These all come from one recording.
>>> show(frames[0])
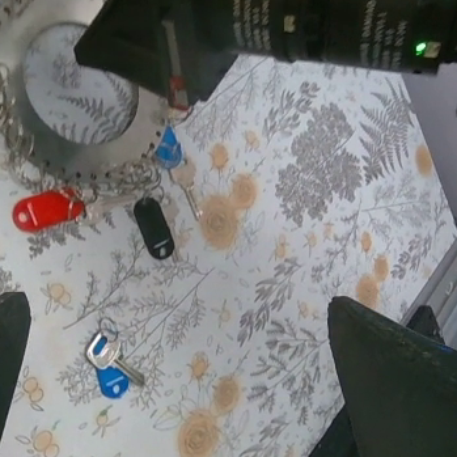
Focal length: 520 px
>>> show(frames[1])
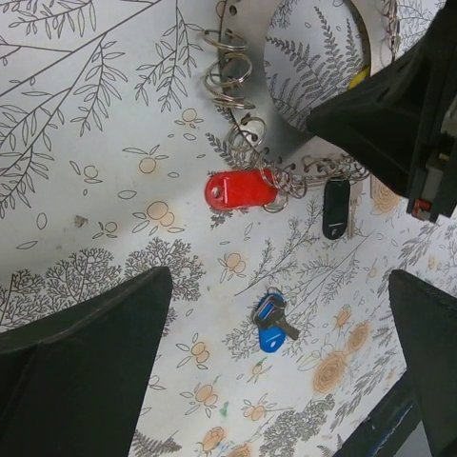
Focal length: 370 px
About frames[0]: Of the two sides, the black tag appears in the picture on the left.
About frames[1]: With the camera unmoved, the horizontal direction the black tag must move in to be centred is left.
